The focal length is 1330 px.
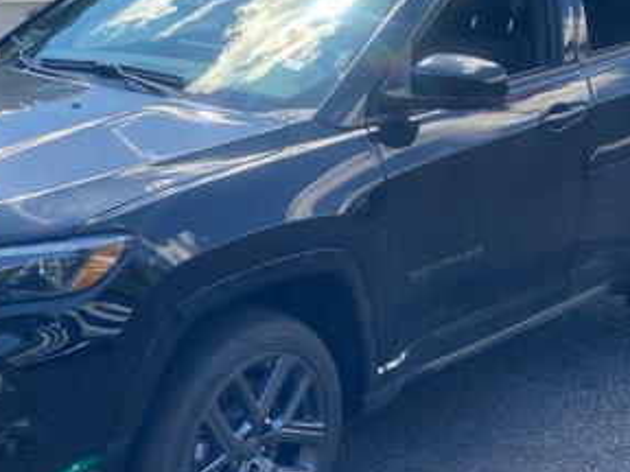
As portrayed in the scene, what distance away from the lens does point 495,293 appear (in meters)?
4.52

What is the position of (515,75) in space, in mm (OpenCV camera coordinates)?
(679, -547, 4620)

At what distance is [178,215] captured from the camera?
3.34 metres

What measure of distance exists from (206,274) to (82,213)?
371 millimetres

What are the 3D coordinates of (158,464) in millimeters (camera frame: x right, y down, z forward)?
(-400, 585, 3385)

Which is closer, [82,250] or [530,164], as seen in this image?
[82,250]

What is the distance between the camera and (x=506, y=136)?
14.5ft

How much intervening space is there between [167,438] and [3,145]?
91 centimetres

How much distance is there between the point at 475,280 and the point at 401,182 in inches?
22.3

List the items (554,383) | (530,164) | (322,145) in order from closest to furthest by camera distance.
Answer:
(322,145)
(530,164)
(554,383)

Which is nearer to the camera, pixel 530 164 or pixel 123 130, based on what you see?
pixel 123 130

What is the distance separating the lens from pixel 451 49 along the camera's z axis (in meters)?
4.45

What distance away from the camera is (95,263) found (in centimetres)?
316

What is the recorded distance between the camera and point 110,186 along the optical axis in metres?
3.32

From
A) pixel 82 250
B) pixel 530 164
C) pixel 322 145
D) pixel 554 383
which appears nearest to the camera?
pixel 82 250

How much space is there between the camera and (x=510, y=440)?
4817 mm

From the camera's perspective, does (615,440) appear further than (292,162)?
Yes

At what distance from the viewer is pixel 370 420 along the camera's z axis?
4.93 metres

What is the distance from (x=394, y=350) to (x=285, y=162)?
783mm

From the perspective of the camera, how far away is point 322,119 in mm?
3858

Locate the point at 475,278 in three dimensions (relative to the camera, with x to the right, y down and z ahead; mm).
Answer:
(519, 139, 4375)

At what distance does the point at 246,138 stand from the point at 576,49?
1.70 meters

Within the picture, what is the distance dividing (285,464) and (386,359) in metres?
0.46
